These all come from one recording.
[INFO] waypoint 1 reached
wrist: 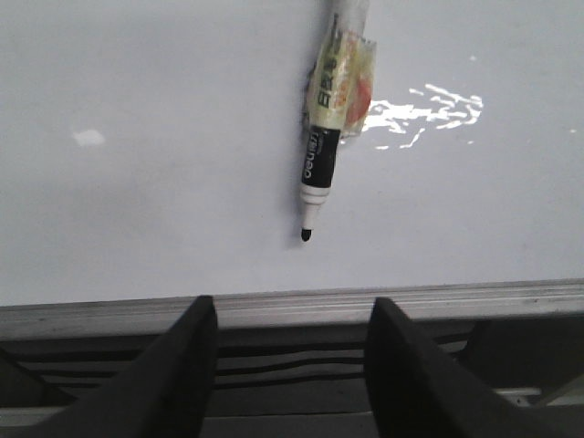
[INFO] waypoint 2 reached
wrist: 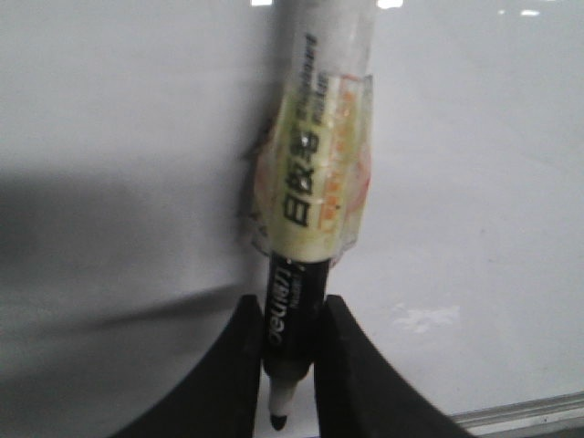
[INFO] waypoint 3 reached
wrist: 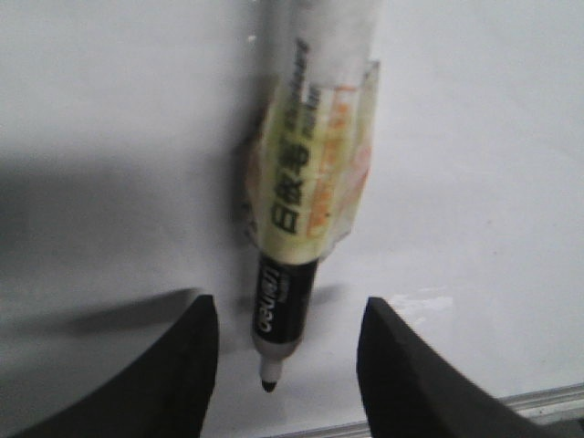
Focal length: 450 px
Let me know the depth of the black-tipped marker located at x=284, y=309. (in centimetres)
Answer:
11.2 cm
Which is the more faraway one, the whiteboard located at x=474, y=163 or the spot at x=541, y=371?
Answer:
the spot at x=541, y=371
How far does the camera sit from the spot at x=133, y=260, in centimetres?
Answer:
11.8 cm
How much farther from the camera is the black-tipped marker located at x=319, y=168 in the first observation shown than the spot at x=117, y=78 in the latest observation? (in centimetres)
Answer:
11.0 cm
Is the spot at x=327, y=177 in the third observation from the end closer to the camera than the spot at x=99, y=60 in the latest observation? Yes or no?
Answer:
no
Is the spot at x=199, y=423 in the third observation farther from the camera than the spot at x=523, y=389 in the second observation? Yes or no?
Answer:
no
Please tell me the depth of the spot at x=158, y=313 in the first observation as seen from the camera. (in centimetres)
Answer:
24.1 cm
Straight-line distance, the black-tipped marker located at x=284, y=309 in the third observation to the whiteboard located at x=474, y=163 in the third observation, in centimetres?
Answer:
6.4 cm
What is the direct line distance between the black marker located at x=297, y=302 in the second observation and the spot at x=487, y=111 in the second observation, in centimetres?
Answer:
7.2 cm
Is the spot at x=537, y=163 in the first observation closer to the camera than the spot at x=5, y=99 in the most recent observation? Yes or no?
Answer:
no
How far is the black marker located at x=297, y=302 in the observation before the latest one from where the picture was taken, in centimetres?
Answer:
10.1 cm
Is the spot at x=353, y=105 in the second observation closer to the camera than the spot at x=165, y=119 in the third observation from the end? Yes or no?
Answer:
yes
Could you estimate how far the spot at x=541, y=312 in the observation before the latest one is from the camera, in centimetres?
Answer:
16.4 cm
